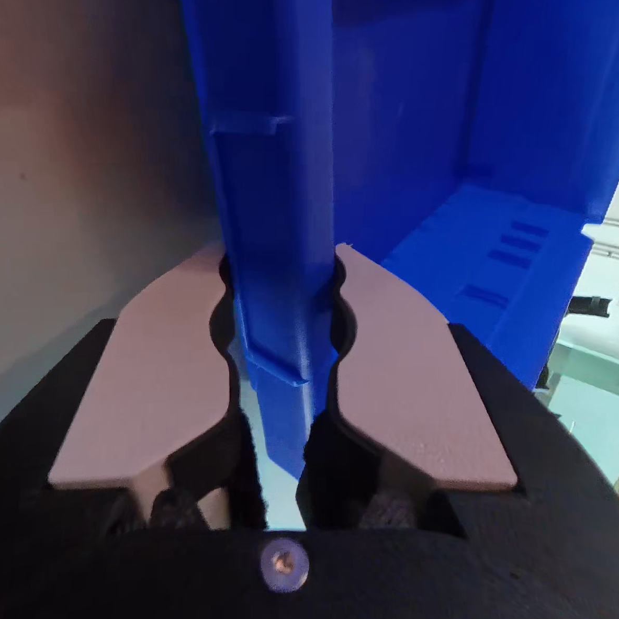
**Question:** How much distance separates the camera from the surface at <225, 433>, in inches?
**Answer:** 2.9 in

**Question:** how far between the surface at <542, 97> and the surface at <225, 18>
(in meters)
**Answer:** 0.285 m

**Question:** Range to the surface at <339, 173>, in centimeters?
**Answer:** 19.0 cm

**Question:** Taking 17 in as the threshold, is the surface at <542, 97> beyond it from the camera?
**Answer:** No

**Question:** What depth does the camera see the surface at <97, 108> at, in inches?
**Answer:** 3.7 in

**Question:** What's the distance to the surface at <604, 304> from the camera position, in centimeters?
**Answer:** 303.6 cm

